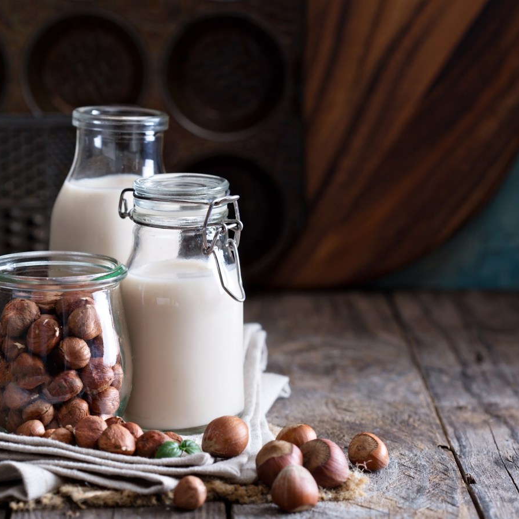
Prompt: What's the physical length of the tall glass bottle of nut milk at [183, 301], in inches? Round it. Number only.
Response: 5

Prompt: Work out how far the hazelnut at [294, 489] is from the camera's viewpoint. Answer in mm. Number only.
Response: 585

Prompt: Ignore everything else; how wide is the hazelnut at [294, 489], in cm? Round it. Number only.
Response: 2

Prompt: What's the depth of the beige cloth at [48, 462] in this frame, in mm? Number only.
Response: 602

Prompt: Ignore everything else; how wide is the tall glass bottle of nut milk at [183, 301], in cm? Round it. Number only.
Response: 6

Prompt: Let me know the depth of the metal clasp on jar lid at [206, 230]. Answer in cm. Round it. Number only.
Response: 63

